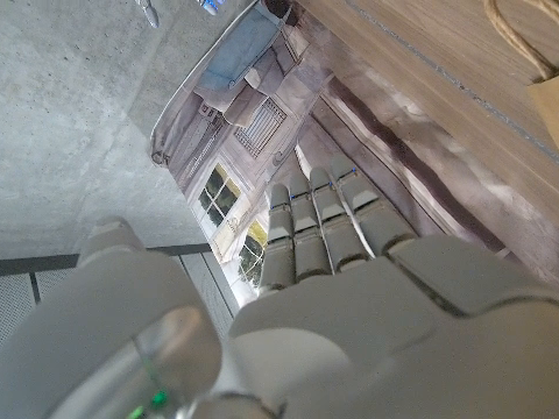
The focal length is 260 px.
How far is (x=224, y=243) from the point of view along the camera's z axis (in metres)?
1.020

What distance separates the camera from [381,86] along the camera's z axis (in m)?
0.688

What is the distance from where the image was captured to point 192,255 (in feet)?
6.490

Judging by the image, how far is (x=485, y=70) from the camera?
0.965 ft

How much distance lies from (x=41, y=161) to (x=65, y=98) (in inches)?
10.79

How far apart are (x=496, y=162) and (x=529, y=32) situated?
356 mm

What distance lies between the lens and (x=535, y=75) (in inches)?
9.24

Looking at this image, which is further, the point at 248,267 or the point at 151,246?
the point at 151,246

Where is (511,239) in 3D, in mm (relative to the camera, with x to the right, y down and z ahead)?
(495, 59, 540)

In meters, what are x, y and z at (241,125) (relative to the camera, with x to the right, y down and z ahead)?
(-0.138, -0.286, 0.977)

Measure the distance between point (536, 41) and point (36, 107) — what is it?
1.213 metres

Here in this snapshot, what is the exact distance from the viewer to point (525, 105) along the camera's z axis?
27.9cm

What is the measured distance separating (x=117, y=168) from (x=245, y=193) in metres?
0.675

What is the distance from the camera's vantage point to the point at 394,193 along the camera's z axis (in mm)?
637

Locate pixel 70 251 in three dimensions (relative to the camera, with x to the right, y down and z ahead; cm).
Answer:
(-111.1, 21.0, 141.7)

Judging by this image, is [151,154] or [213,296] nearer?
[151,154]

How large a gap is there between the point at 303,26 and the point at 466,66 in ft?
2.280

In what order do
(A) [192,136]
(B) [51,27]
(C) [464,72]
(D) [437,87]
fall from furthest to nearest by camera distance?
(A) [192,136] > (B) [51,27] > (D) [437,87] > (C) [464,72]

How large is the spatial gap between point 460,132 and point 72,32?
1.068 metres

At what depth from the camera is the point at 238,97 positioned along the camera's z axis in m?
1.011

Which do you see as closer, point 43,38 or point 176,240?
point 43,38

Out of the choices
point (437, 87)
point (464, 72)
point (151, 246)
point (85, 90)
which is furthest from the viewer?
point (151, 246)

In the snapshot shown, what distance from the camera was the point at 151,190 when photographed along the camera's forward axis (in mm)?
1440
